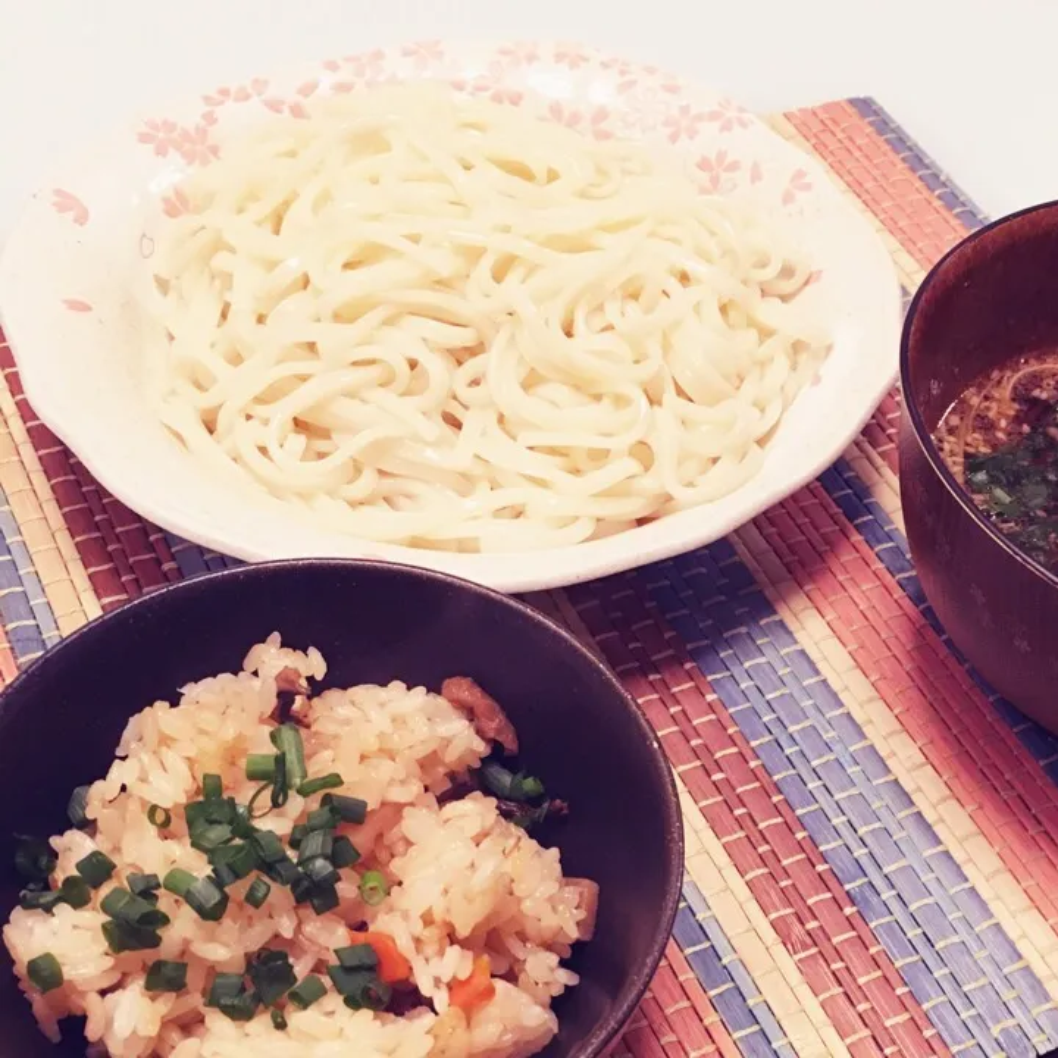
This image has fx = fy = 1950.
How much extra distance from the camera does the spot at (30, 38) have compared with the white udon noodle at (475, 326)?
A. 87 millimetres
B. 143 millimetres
B.
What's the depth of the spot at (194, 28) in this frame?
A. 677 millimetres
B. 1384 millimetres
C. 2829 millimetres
A.
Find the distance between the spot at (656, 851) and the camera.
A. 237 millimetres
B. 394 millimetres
B.
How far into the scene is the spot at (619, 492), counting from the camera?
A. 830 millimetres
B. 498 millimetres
B.
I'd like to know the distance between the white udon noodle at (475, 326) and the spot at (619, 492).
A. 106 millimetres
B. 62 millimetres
B.
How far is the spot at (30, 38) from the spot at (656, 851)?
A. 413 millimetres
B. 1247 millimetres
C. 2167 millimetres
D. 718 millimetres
A.
